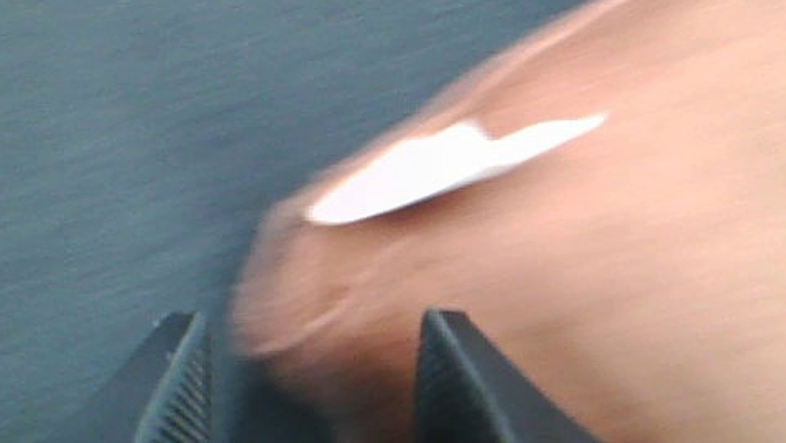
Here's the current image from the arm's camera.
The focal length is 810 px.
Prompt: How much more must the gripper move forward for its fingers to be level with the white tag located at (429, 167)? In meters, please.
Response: 0.05 m

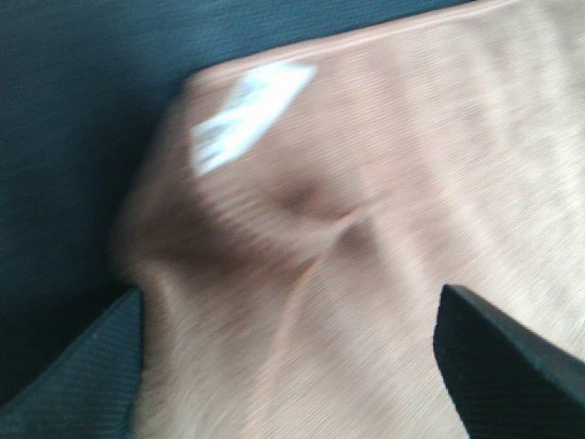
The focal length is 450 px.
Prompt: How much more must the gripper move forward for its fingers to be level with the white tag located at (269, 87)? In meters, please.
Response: 0.04 m

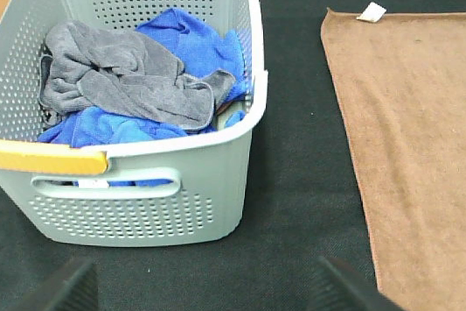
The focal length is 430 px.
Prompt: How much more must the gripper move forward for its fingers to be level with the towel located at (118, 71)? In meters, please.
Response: 0.43 m

